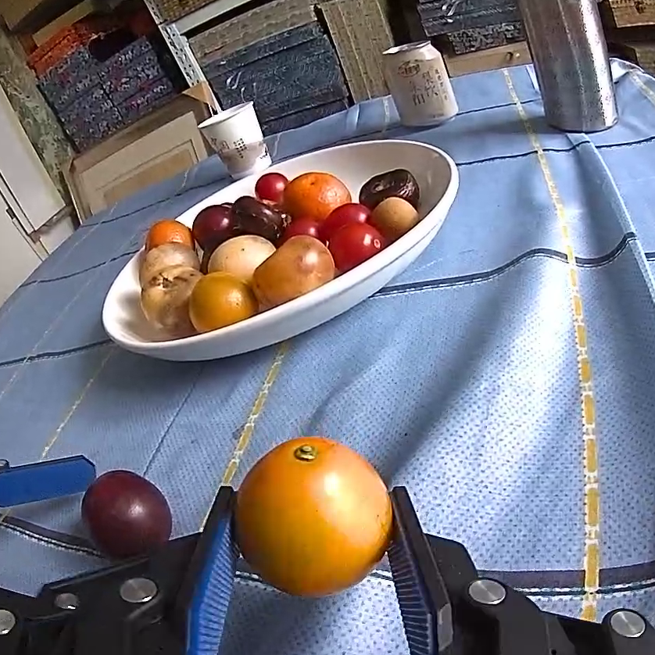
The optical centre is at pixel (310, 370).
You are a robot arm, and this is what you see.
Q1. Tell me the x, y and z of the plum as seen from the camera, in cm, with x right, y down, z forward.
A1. (-7.4, 5.1, 17.3)

